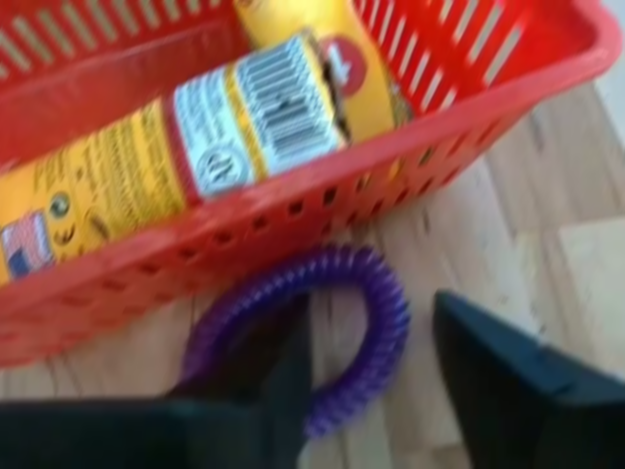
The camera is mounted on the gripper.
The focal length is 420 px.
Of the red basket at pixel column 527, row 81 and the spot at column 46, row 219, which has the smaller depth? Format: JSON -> {"value": "red basket at pixel column 527, row 81"}
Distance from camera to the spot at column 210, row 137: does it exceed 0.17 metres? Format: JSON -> {"value": false}
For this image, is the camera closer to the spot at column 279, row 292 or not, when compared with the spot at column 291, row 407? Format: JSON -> {"value": false}
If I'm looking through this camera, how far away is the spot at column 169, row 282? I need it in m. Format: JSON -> {"value_m": 0.098}
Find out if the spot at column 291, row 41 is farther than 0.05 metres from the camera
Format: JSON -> {"value": true}
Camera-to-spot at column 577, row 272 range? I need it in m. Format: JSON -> {"value_m": 0.118}
